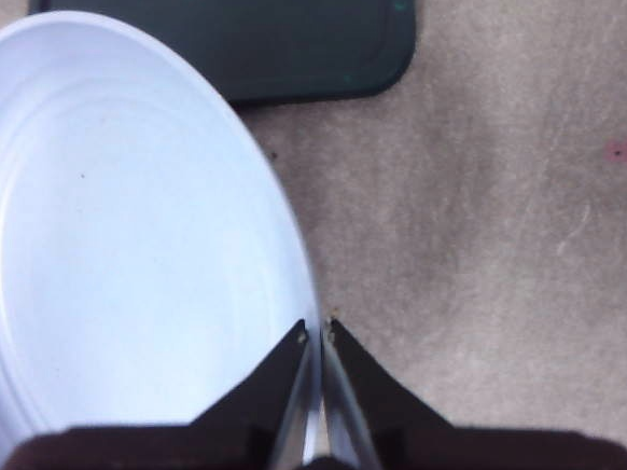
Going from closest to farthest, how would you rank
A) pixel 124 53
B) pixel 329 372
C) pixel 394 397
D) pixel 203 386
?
pixel 394 397 < pixel 329 372 < pixel 124 53 < pixel 203 386

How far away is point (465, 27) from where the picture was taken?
22.9 cm

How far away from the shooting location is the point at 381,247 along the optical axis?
23.7cm

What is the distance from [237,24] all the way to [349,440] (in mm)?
245

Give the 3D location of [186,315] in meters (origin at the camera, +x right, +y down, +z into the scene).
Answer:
(-0.046, 0.029, 0.177)

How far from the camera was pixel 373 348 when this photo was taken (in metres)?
0.234

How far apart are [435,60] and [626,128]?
87 millimetres

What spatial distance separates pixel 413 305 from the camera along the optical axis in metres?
0.229

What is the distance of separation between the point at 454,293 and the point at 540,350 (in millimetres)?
42

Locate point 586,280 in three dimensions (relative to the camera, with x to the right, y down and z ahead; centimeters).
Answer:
(11.3, 1.9, 20.1)

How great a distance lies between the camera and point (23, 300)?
8.22 inches

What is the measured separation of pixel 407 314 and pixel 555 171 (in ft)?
0.295

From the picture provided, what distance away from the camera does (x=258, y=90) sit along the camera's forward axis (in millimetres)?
264

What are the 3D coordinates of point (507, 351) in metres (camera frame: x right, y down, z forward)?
(0.084, 0.051, 0.211)

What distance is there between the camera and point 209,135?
0.501ft

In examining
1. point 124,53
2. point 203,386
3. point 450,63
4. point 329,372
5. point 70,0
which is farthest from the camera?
point 70,0

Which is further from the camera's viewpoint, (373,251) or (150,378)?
(373,251)

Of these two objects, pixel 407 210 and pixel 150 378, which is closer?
pixel 150 378

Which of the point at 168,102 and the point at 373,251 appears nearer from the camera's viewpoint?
the point at 168,102

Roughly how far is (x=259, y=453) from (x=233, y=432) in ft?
0.033

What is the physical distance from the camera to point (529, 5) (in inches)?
8.62

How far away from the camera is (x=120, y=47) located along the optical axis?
6.04 inches

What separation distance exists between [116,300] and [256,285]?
0.067 m
